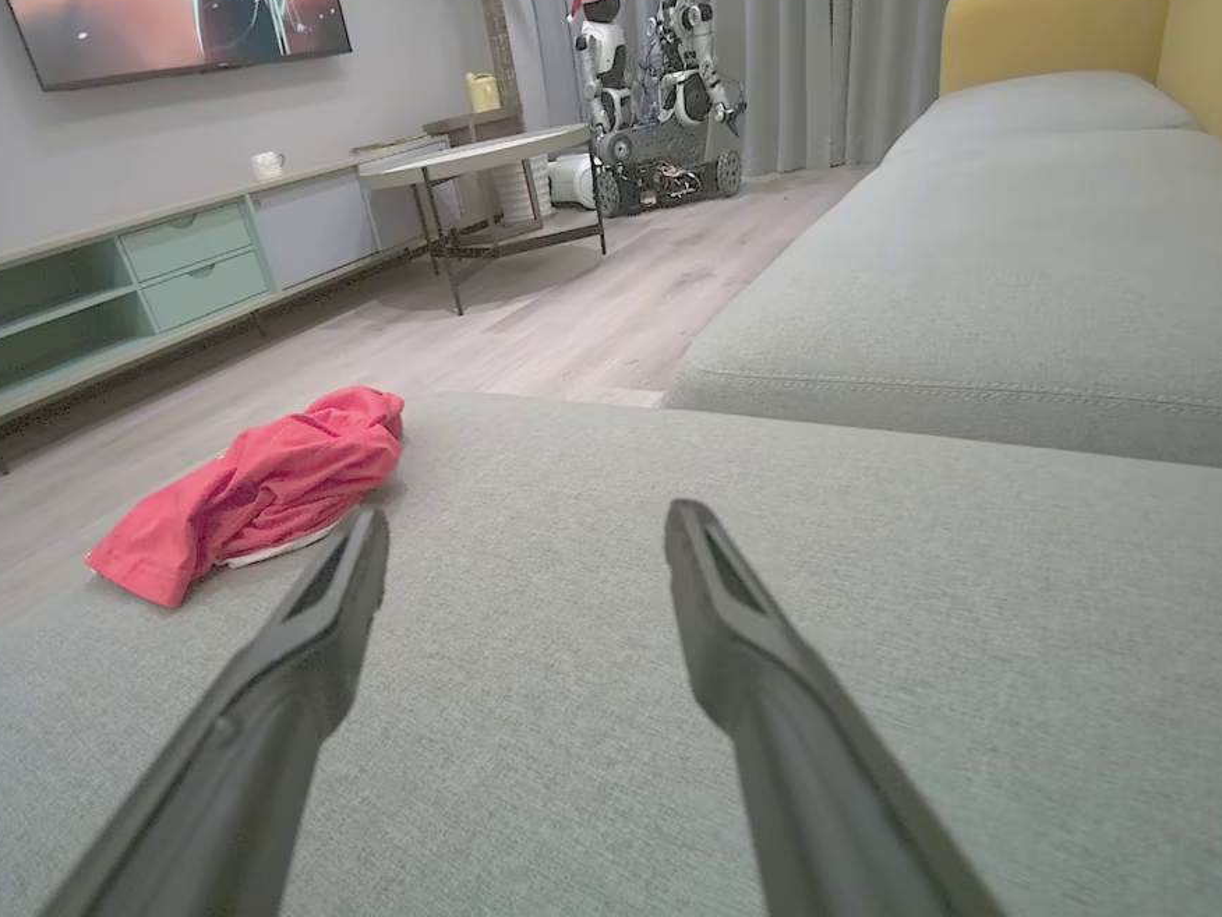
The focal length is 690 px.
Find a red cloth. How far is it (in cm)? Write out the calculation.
Pixel: (308, 461)
Opposite edges: (227, 449), (278, 546)
Size in pixels = sqrt((278 - 227)^2 + (546 - 449)^2) = 110 px
Physical size: about 6.7 cm
Distance from the camera = focal length * physical size / size in pixels = 690 * 6.7 / 110 = 42.0 cm
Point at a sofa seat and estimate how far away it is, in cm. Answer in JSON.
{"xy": [1070, 291], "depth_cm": 55.5}
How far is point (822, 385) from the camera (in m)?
0.578
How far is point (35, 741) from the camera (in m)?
0.329
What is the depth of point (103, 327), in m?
2.064
